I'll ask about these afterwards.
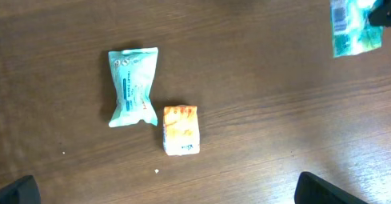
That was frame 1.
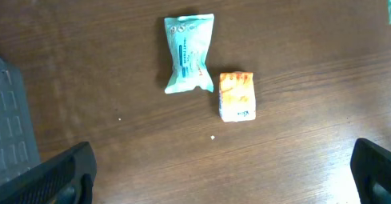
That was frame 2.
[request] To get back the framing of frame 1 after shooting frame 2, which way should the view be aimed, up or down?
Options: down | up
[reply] up
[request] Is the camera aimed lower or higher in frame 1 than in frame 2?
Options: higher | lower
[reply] higher
